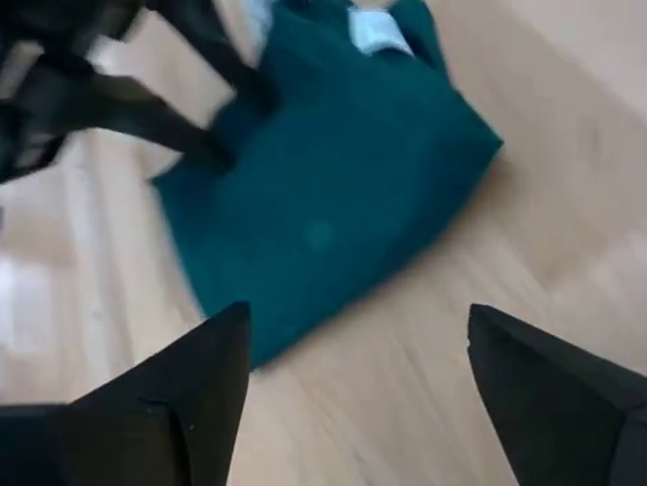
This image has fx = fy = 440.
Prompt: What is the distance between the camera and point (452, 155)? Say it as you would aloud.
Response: fifteen centimetres

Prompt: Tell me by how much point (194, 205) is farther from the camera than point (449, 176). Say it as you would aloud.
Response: nine centimetres

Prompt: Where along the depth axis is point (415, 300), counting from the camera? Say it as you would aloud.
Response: fifteen centimetres

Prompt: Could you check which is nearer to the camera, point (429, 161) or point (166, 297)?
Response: point (429, 161)

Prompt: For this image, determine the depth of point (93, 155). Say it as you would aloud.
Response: thirty-five centimetres

